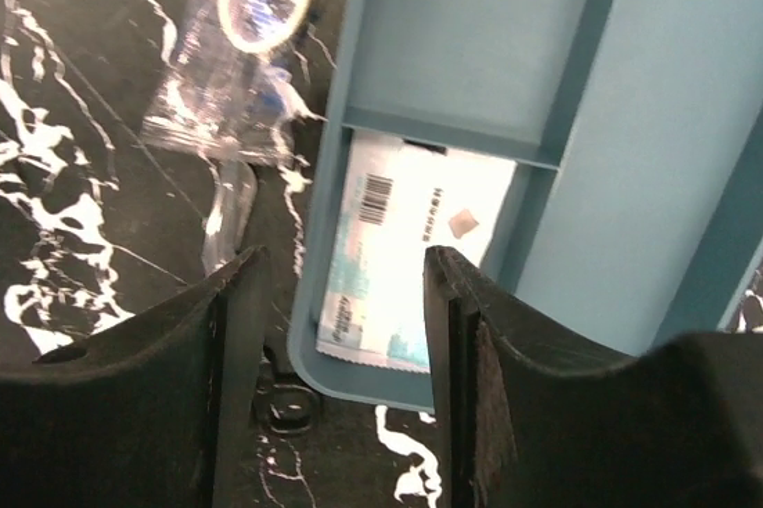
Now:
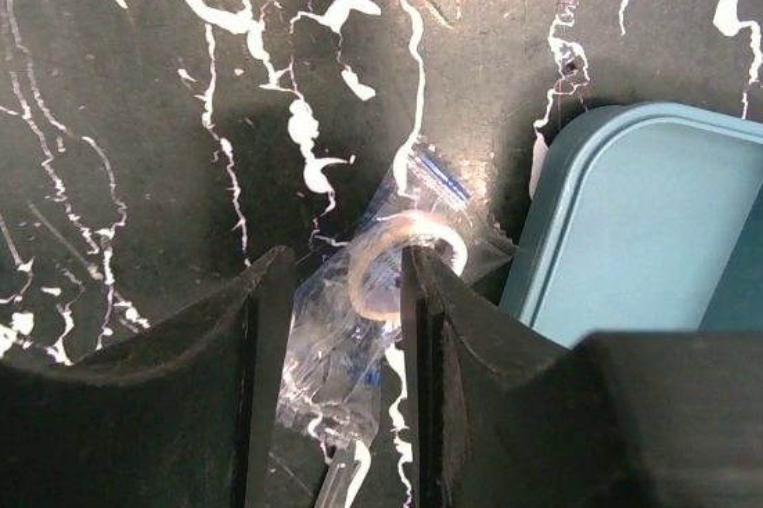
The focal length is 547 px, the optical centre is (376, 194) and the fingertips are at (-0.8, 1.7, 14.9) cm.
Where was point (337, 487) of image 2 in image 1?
[226, 210]
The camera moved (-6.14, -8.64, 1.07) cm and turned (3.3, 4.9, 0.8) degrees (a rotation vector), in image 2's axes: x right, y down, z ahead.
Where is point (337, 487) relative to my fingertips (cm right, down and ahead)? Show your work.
Same point in image 1: (226, 210)
Lens distortion: small
Without the rotation = (226, 210) rotated by (-3.3, -4.9, -0.8) degrees = (174, 245)
Parallax in y = 245 − 487 = -242 px
Pixels from centre = 245 − 194 = 51 px
Depth = (focal length × move down − pixels from centre × move ahead) ÷ parallax = (547 × (-8.64) − 51 × 1.07) ÷ (-242) = (-4726.08 − 54.57) ÷ (-242) = -4780.65 ÷ (-242) = 19.8 cm
Right of the camera = (x − centre x) × depth ÷ focal length = (337 − 376) × 19.8 ÷ 547 = -1.4 cm
Down from the camera = (y − centre y) × depth ÷ focal length = (487 − 194) × 19.8 ÷ 547 = 10.6 cm
From the fingertips = (right, down, depth) − fingertips = (-1.4, 10.6, 19.8) − (-0.8, 1.7, 14.9) = (-0.6, 8.9, 4.9) cm
Between the fingers? no
